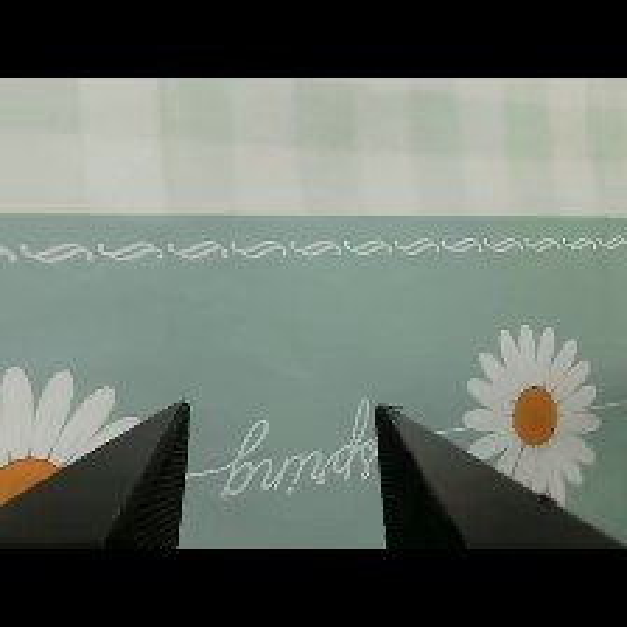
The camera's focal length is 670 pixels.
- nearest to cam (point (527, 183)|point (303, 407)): Point (303, 407).
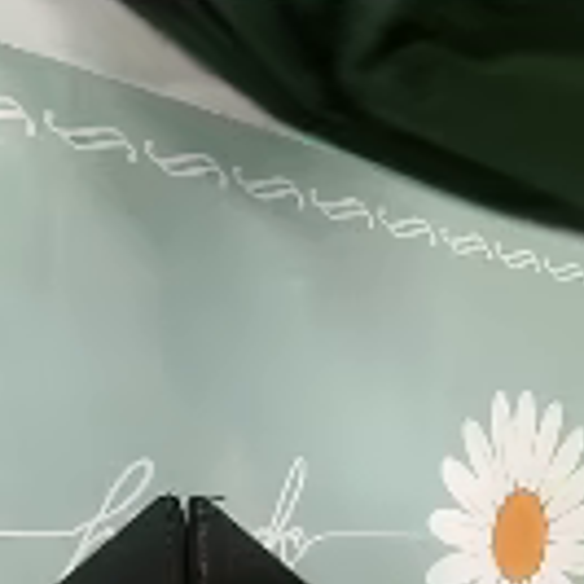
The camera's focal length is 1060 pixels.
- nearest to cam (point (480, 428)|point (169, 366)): Point (169, 366).
